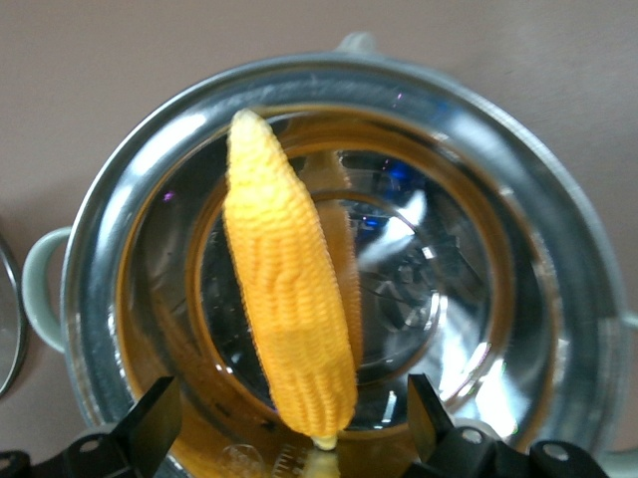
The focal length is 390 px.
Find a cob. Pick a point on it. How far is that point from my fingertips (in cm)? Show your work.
Where the fingertips would meet: pixel (296, 380), depth ≈ 16.4 cm
Cob: pixel (284, 273), depth ≈ 15.9 cm
Ahead = object depth − fingertip depth = 15.9 − 16.4 = -0.5 cm
Right of the fingertips ≈ -0.4 cm
Down from the fingertips ≈ -4.6 cm
Total distance = √(ahead² + right² + down²) = √((-0.5)² + (-0.4)² + (-4.6)²) = 4.6 cm
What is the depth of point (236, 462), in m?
0.196
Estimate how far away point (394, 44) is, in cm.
25.4
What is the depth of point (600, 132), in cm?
23.8
